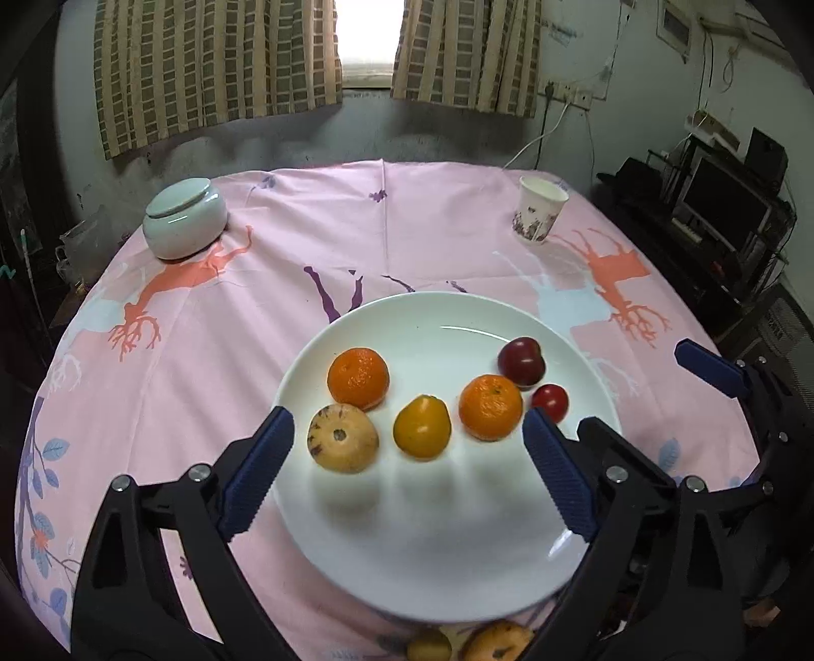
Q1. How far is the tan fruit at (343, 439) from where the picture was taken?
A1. I'd say 17.9 cm.

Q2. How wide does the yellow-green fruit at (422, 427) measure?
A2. 3.6 cm wide.

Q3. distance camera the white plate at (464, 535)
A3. Approximately 16.6 cm.

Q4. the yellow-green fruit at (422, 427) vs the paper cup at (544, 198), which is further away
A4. That's the paper cup.

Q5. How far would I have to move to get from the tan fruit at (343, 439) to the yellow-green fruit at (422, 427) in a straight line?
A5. 4.9 cm or so.

